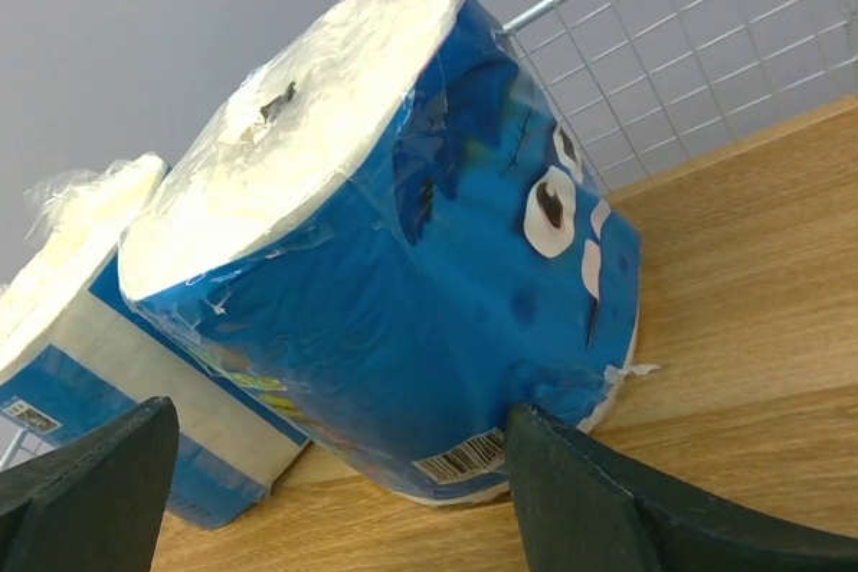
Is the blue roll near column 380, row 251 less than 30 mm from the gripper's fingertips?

no

